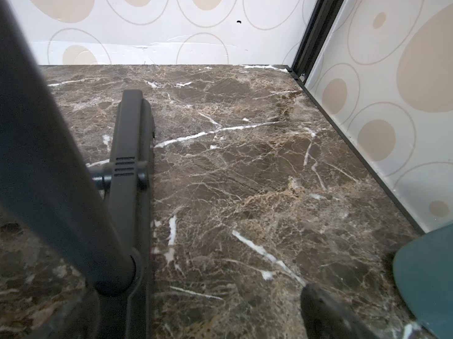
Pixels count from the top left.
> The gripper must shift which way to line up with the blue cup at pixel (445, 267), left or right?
Right.
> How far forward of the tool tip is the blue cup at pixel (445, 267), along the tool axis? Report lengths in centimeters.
Roughly 3.4 cm.
